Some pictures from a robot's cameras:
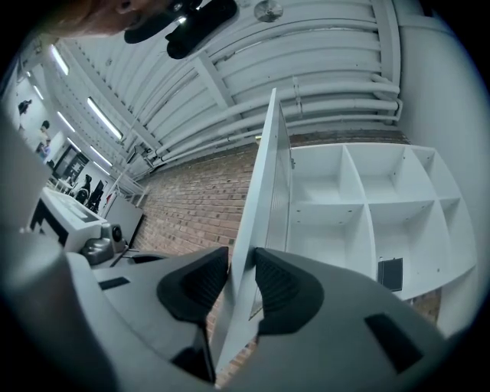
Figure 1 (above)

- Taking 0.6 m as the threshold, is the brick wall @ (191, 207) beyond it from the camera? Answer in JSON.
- {"result": true}
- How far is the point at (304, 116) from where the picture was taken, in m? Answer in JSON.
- {"result_m": 0.917}
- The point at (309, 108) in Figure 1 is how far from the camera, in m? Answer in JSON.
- {"result_m": 0.794}
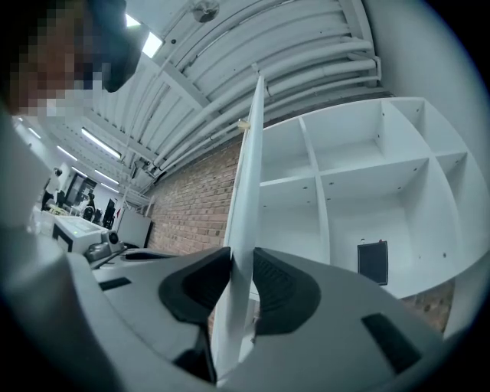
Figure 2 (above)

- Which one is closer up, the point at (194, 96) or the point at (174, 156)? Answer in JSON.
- {"result": "point at (194, 96)"}
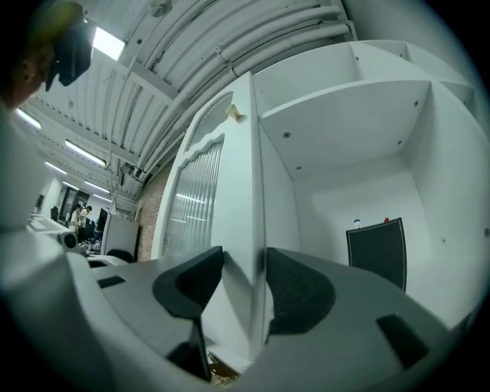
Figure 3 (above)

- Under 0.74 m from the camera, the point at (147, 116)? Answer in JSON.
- {"result": false}
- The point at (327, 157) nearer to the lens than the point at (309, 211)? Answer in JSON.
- {"result": true}
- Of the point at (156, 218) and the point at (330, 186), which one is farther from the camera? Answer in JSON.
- {"result": "point at (156, 218)"}
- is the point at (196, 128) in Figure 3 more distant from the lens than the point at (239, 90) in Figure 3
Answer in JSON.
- {"result": true}
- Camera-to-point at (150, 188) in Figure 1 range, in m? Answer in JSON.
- {"result_m": 2.078}
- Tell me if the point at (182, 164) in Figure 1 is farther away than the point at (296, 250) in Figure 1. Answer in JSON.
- {"result": true}
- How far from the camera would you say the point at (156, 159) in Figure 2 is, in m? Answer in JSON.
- {"result_m": 1.804}
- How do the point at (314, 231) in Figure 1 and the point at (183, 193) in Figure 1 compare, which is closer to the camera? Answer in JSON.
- {"result": "point at (314, 231) in Figure 1"}
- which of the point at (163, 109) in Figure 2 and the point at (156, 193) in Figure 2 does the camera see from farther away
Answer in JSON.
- {"result": "point at (156, 193) in Figure 2"}
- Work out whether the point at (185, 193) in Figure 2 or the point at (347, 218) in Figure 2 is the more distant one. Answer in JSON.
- {"result": "point at (185, 193) in Figure 2"}
